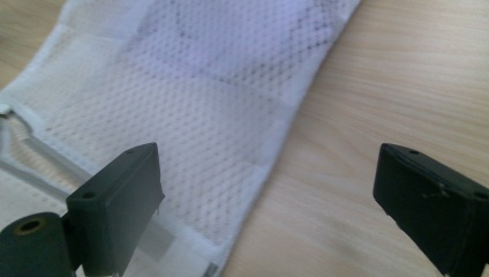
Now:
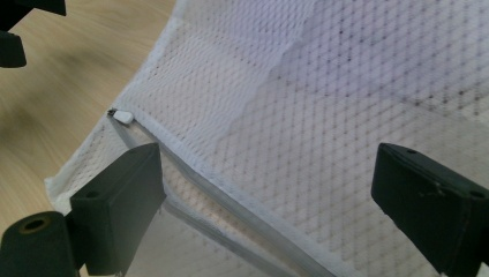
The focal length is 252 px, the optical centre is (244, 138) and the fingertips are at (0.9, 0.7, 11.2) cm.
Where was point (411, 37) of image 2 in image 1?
[219, 32]
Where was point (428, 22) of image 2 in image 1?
[228, 21]
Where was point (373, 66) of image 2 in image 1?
[195, 54]
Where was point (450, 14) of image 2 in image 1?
[240, 15]
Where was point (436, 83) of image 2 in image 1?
[235, 65]
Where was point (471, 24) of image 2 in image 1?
[251, 22]
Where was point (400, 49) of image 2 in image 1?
[213, 41]
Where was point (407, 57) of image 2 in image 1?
[217, 46]
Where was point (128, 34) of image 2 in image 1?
[25, 41]
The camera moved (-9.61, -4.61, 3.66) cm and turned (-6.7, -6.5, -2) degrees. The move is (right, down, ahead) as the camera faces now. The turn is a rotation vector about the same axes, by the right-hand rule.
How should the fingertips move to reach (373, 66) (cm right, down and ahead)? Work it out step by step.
In image 1: (195, 54)
Lens distortion: small
Corrected for the turn = (195, 54) rotated by (6.7, 6.5, 2) degrees = (226, 20)
Parallax in x = 226 - 373 = -147 px
Pixels from centre = 226 - 244 = -18 px
Depth = (focal length · move right - pixels from centre · move ahead) / parallax = (252 · (-9.61) - (-18) · 3.66) / (-147) = (-2421.72 - (-65.88)) / (-147) = -2355.84 / (-147) = 16.0 cm
Right of the camera = (x - centre x) · depth / focal length = (373 - 244) · 16.0 / 252 = 8.2 cm
Down from the camera = (y - centre y) · depth / focal length = (66 - 138) · 16.0 / 252 = -4.6 cm
Offset = (right, down, depth) - fingertips = (8.2, -4.6, 16.0) - (0.9, 0.7, 11.2) = (7.3, -5.3, 4.8) cm
Between the fingers? no
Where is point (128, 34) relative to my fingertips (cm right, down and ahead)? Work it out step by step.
In image 1: (25, 41)
Lens distortion: small
Corrected for the turn = (25, 41) rotated by (6.7, 6.5, 2) degrees = (65, 9)
Parallax in x = 65 - 128 = -63 px
Pixels from centre = 65 - 244 = -179 px
Depth = (focal length · move right - pixels from centre · move ahead) / parallax = (252 · (-9.61) - (-179) · 3.66) / (-63) = (-2421.72 - (-655.14)) / (-63) = -1766.58 / (-63) = 28.0 cm
Right of the camera = (x - centre x) · depth / focal length = (128 - 244) · 28.0 / 252 = -12.9 cm
Down from the camera = (y - centre y) · depth / focal length = (34 - 138) · 28.0 / 252 = -11.6 cm
Offset = (right, down, depth) - fingertips = (-12.9, -11.6, 28.0) - (0.9, 0.7, 11.2) = (-13.8, -12.3, 16.8) cm
Between the fingers? no
